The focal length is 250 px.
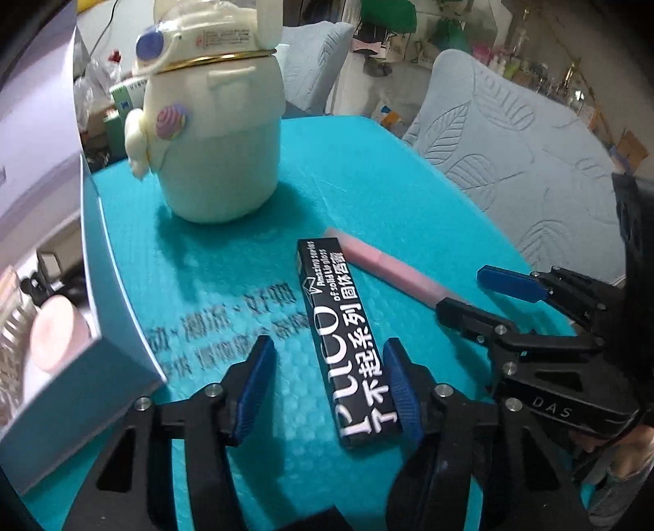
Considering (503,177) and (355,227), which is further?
(503,177)

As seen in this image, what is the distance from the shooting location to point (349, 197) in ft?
0.686

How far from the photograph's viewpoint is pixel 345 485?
0.087 meters

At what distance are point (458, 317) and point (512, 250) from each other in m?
0.145

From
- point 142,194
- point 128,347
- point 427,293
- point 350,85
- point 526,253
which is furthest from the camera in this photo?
point 350,85

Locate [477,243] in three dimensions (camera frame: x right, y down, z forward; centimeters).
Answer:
(14.1, -3.1, 20.1)

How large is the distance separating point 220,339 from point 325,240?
0.272 feet

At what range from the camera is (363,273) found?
0.162 metres

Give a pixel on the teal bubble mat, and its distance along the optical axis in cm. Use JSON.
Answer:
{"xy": [213, 269], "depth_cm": 14.8}

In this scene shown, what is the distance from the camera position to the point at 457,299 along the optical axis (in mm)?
147

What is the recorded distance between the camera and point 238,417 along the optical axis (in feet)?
0.222

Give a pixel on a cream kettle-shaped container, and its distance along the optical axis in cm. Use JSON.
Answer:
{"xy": [213, 134], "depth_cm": 10.8}

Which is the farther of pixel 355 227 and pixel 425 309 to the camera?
pixel 355 227

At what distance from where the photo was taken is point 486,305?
16.3 centimetres

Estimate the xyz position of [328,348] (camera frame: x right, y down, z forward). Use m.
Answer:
(0.001, 0.032, 0.110)

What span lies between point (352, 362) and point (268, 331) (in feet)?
0.161

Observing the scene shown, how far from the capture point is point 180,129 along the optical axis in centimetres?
9.7

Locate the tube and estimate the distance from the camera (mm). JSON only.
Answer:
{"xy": [393, 265], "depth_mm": 155}

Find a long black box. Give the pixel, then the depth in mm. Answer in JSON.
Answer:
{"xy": [341, 326], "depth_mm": 117}

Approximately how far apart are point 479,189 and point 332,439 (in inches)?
13.73

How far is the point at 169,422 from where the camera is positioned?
0.061 meters
